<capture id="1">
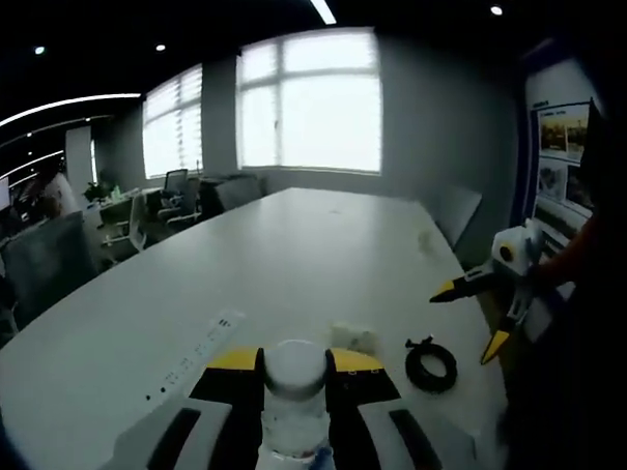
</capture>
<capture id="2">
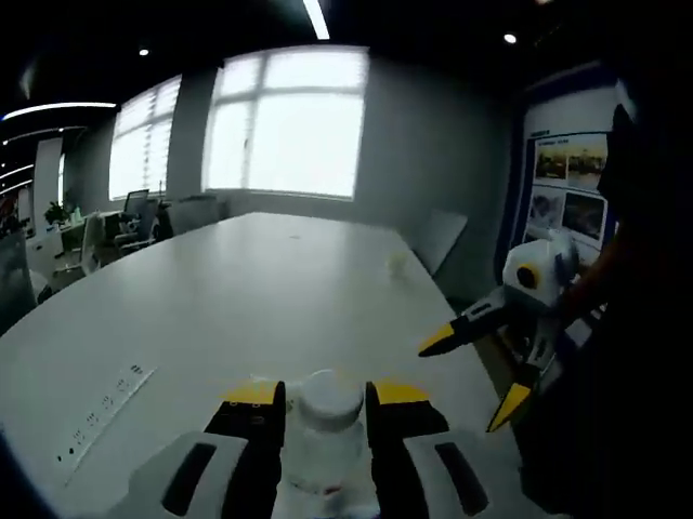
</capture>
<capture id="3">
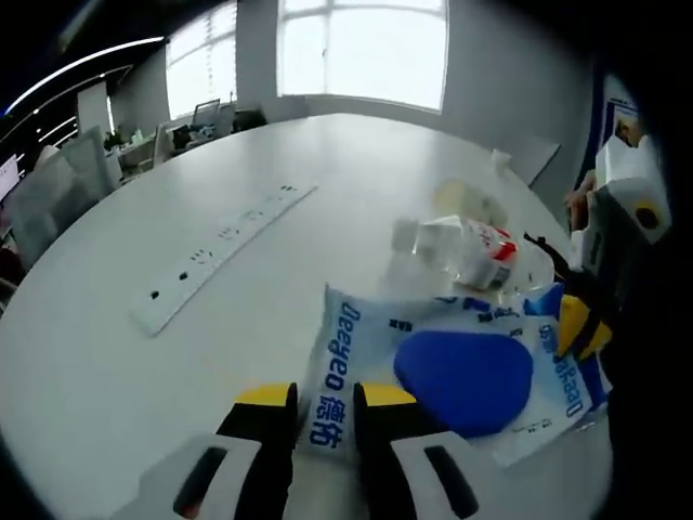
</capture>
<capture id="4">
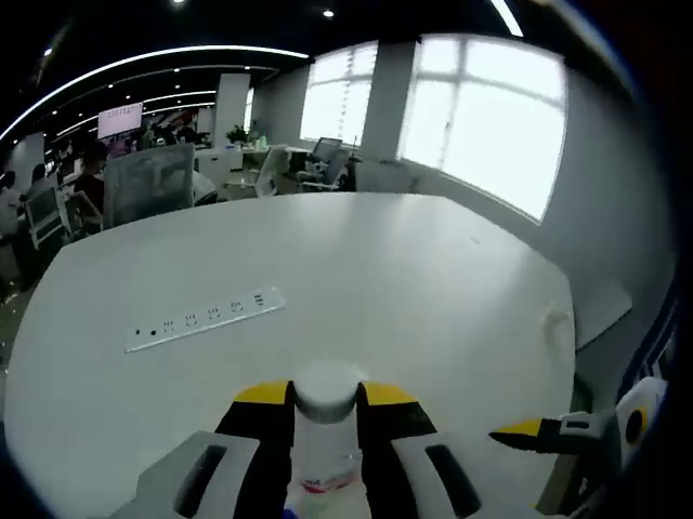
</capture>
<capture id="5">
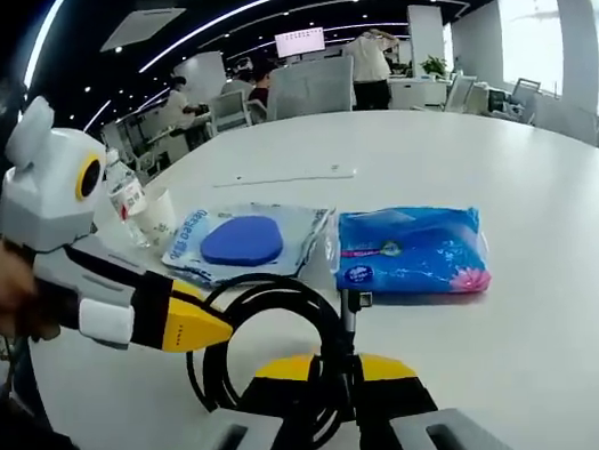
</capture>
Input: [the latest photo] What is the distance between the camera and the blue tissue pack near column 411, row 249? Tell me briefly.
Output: Somewhere near 194 millimeters.
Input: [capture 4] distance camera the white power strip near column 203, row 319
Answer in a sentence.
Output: I'd estimate 331 millimeters.
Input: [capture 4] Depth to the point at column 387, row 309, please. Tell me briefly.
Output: Around 396 millimeters.
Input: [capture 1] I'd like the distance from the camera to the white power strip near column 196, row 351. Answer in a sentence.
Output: The depth is 332 millimeters.
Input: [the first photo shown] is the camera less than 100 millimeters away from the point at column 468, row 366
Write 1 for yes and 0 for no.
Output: 0
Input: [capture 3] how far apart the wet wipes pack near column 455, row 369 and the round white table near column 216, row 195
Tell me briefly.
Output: roughly 375 millimeters
